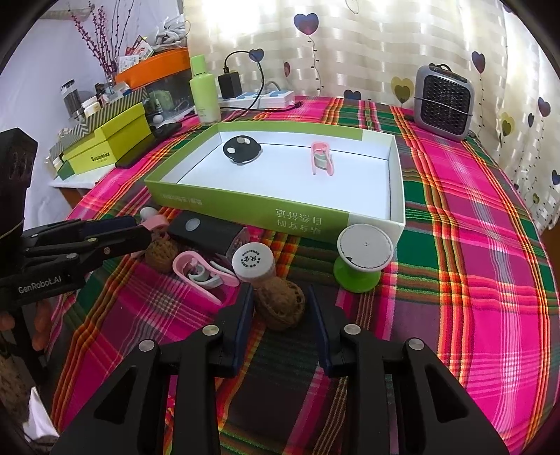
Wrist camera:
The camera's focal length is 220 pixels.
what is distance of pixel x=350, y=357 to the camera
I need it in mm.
66 mm

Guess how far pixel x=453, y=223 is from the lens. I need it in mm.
154 mm

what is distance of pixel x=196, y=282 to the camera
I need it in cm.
13.4 cm

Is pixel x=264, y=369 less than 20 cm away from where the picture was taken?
yep

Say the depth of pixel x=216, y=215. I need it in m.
0.184 m

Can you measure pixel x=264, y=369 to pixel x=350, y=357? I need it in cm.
6.1 cm

